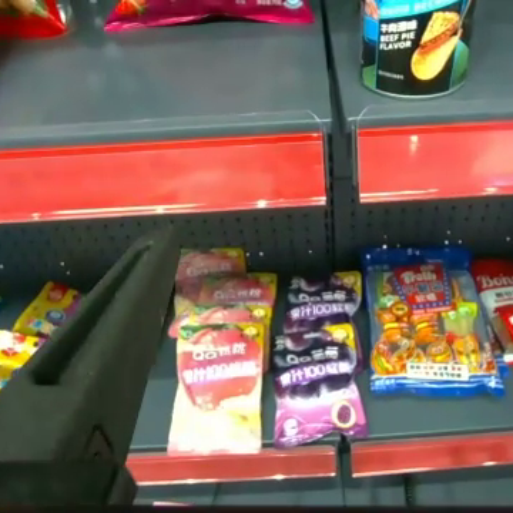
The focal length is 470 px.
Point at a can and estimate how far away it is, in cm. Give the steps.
Pixel: (416, 30)
Edge pixels: (362, 49), (468, 49)
Size in pixels = 468 - 362 = 106 px
True size ≈ 5.9 cm
Depth = focal length * true size / size in pixels = 470 * 5.9 / 106 = 26.2 cm
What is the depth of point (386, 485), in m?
0.579
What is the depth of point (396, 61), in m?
0.259
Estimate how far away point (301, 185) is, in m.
0.256
